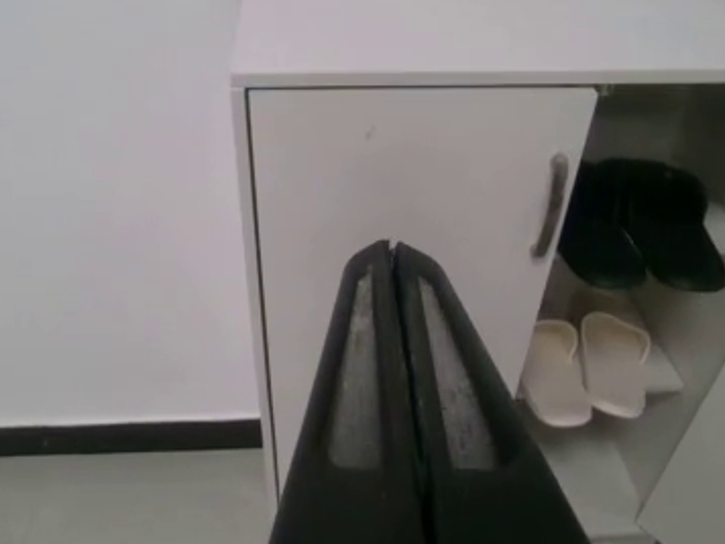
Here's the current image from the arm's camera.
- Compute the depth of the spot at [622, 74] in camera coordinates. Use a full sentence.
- From the lens, the spot at [622, 74] is about 17.3 in away.
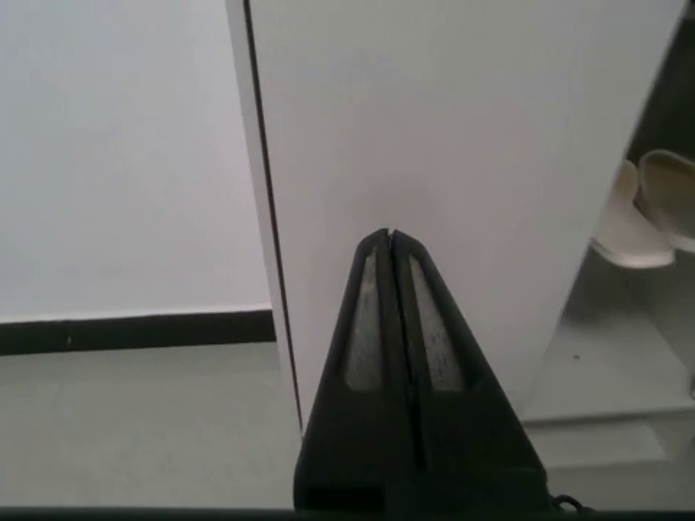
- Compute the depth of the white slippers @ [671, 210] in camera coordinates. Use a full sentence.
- From the lens, the white slippers @ [671, 210] is about 17.3 in away.
